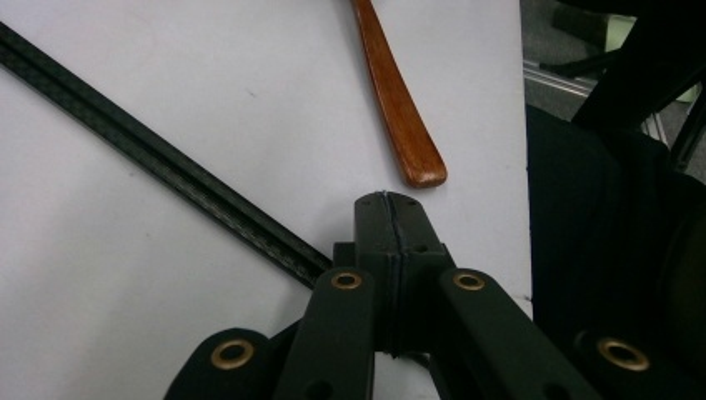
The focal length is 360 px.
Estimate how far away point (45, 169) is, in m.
0.109
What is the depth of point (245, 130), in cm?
12.7
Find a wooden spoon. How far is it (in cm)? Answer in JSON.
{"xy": [397, 107], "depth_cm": 13.2}
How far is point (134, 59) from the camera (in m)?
0.133
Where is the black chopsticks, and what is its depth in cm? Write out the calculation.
Location: (150, 154)
Endpoints: (147, 169), (166, 142)
Apparent size = sqrt((166 - 147)**2 + (169 - 142)**2) = 33 px
Physical size ~ 1.1 cm
Distance = focal length * physical size / apparent size = 360 * 1.1 / 33 = 12.0 cm
